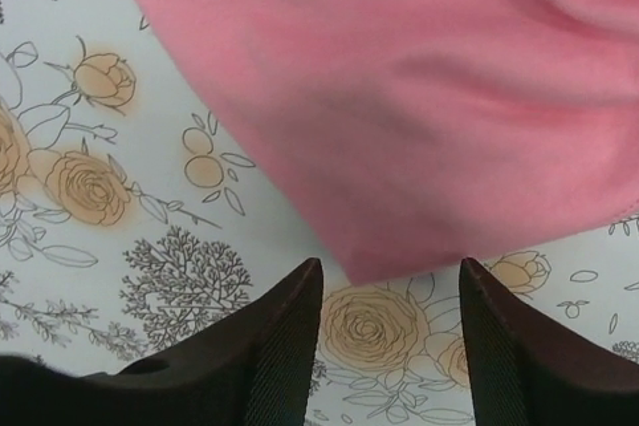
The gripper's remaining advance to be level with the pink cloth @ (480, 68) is 3.8 centimeters.
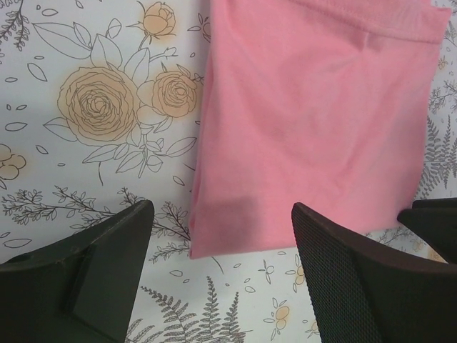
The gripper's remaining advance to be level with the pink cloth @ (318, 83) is 8.3 centimeters.
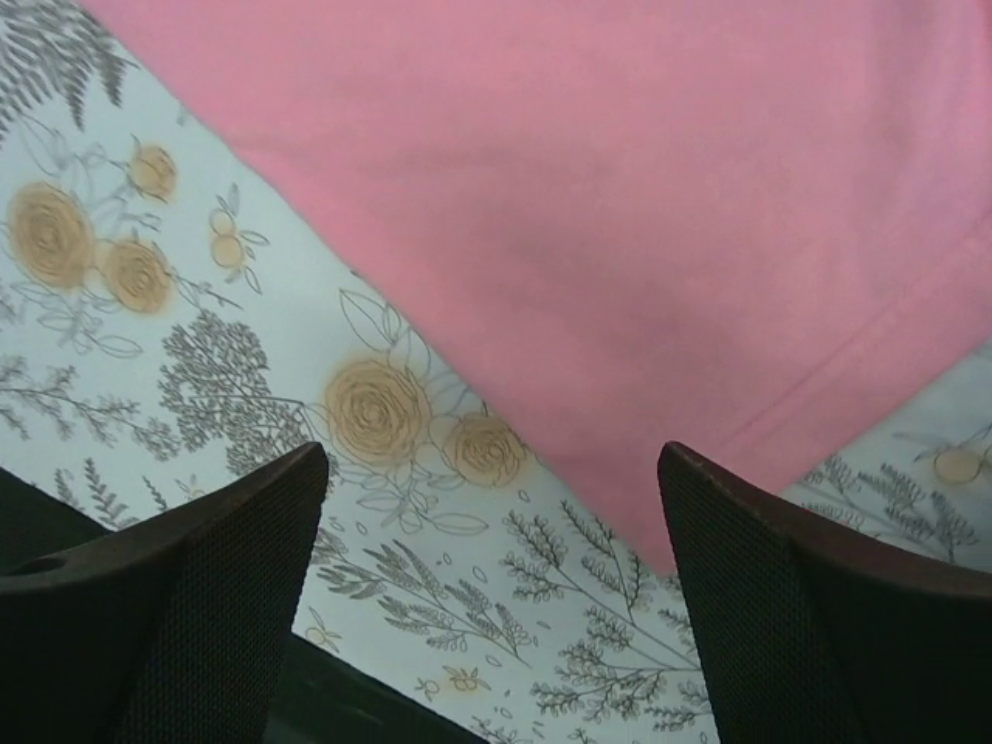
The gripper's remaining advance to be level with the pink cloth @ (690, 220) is 6.4 centimeters.
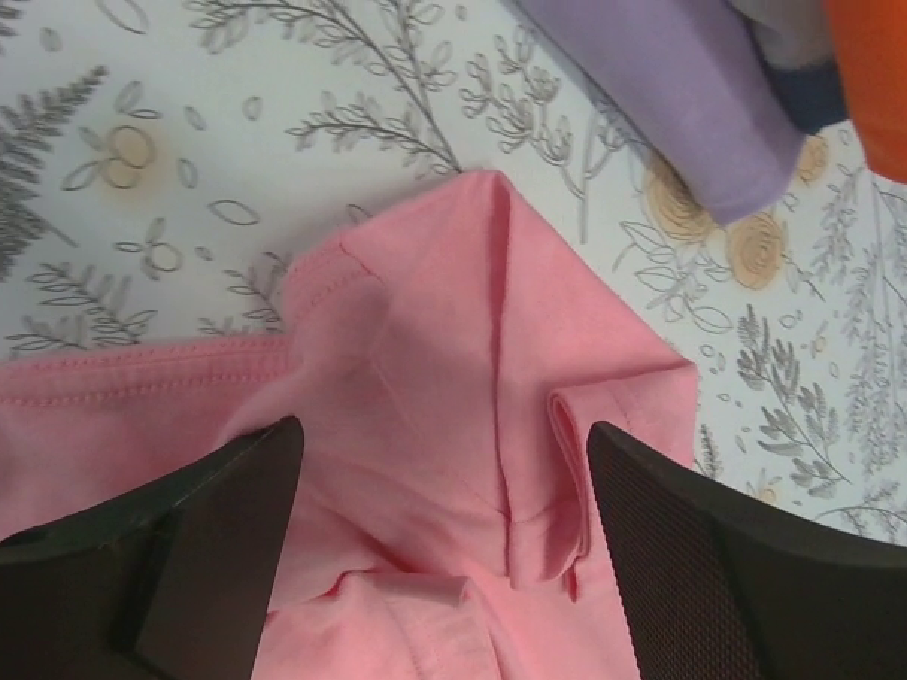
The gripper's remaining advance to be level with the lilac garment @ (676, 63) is 7.5 centimeters.
